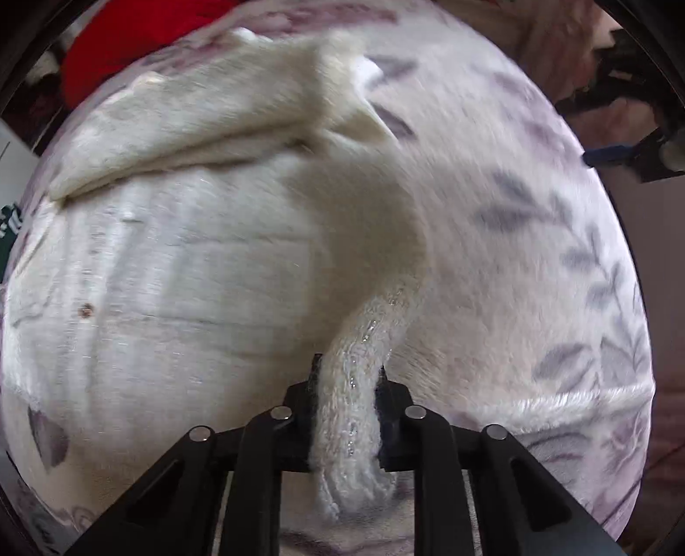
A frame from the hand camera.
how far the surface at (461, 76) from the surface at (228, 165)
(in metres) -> I get 0.321 metres.
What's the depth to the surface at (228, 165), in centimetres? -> I'd say 19.8 centimetres.
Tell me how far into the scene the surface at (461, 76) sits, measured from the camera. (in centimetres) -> That's 26.1 centimetres.
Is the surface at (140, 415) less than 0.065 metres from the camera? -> no
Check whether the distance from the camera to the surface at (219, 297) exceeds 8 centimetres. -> yes
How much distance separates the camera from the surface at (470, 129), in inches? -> I'd say 8.7 inches.
